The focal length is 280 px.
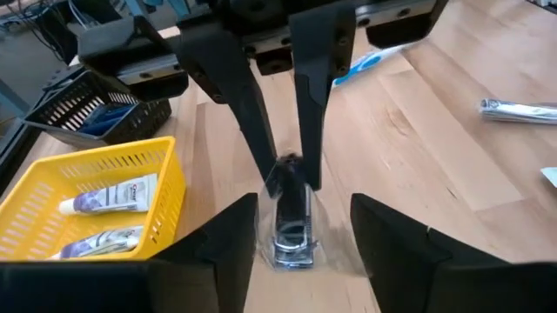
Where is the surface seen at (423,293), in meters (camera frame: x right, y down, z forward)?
(0.031, 0.030, 0.062)

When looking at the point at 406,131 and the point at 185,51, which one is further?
the point at 406,131

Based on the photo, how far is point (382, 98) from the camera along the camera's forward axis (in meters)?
0.313

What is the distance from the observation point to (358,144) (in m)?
0.278

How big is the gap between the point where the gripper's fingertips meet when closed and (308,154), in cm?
2.7

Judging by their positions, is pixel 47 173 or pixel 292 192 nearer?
pixel 292 192

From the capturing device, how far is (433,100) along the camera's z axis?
0.296 meters

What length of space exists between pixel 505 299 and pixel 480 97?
1.015 ft

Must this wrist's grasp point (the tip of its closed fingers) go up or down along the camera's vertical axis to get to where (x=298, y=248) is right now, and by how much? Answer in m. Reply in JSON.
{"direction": "down", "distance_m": 0.020}

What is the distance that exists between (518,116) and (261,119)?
0.253m

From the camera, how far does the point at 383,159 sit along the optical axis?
26.0 cm

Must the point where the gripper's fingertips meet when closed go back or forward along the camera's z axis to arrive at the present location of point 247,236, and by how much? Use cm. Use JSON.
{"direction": "back", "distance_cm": 2.2}

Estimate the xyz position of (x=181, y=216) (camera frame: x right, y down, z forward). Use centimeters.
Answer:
(-9.3, 5.4, 26.4)

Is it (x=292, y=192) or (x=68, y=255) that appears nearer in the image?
(x=292, y=192)

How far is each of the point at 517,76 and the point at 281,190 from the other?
0.318m

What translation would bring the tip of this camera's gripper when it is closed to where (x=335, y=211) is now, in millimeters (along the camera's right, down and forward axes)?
(36, 25, 126)

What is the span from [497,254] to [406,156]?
101mm

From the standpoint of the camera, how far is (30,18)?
1.554 metres

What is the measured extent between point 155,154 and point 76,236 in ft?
0.372

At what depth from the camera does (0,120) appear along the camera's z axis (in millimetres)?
2193

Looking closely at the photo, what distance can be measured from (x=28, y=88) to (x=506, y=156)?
10.734 feet

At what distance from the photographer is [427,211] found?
0.720 ft

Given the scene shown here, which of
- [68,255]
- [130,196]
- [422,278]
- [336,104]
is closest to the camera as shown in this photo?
[422,278]

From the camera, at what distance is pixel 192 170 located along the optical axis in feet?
0.986

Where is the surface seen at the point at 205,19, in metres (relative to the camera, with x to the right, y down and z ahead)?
(-0.035, -0.065, 0.131)

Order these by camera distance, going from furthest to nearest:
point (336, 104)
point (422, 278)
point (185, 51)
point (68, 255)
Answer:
point (336, 104) → point (68, 255) → point (185, 51) → point (422, 278)

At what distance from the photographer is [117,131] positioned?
0.962ft
